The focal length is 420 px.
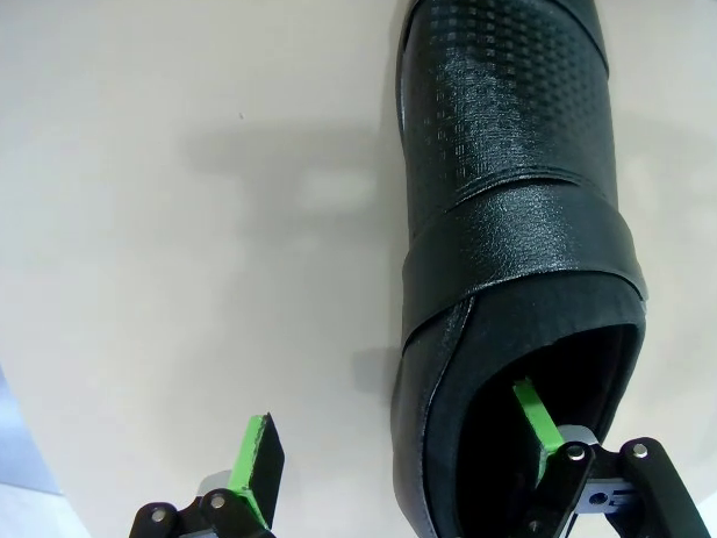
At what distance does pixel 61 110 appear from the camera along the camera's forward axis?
0.144m

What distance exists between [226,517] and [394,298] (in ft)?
0.385

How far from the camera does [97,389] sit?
18.3 cm

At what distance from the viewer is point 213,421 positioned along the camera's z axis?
192 millimetres

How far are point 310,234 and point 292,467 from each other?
0.125m

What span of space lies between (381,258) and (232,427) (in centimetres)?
11.2

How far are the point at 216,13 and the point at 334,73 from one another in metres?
0.055

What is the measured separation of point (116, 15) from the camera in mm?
135

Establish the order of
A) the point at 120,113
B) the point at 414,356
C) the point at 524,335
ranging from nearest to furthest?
the point at 524,335 < the point at 414,356 < the point at 120,113

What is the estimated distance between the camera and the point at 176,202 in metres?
0.161

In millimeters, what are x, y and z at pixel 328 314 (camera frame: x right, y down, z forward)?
(-13, 19, 180)

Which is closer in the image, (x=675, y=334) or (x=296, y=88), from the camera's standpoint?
(x=296, y=88)

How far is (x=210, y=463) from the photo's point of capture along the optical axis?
20.0 centimetres

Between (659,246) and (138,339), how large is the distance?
26.6 centimetres

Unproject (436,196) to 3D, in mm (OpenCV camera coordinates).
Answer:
(21, -20, 111)

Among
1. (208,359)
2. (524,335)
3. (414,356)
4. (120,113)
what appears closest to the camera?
(524,335)

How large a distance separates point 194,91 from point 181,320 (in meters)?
0.098

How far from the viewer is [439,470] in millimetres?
105

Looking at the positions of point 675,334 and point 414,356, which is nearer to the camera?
point 414,356

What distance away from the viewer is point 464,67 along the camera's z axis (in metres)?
0.112

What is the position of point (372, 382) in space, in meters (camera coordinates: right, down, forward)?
(0.006, 0.053, 0.191)

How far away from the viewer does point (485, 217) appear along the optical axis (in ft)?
0.322

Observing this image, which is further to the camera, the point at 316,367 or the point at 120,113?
the point at 316,367
